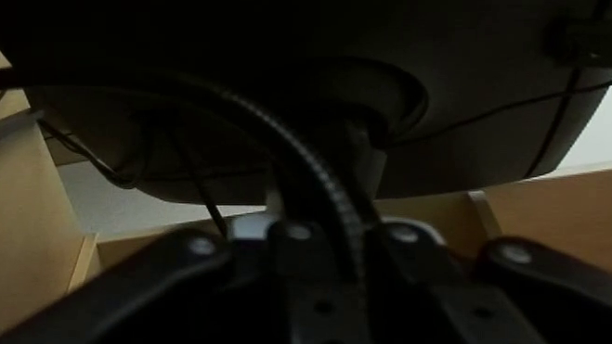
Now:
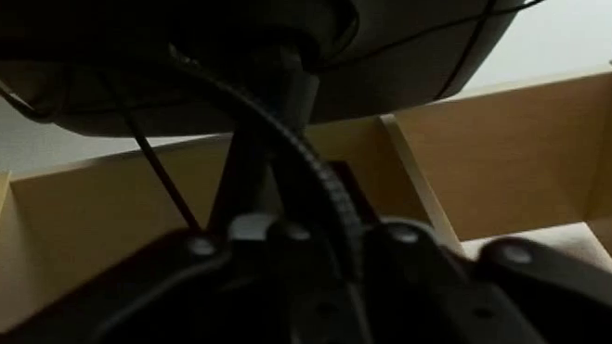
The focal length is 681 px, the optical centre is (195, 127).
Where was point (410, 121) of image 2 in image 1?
[502, 199]
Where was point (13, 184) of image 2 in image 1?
[99, 245]
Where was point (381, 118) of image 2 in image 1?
[469, 194]
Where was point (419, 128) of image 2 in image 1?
[511, 206]
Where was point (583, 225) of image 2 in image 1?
out of view
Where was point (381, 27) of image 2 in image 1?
[454, 103]
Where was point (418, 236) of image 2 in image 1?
on the gripper
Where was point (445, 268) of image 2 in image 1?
on the gripper
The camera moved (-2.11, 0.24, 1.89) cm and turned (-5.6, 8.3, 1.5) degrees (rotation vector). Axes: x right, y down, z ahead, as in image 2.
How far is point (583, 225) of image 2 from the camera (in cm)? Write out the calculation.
Match in image 1: out of view, so can't triangulate
Depth by eye ≈ 99.2 cm
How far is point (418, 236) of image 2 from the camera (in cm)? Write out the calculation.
Match in image 1: it moves with the camera, so can't triangulate
Depth by eye ≈ 12.8 cm
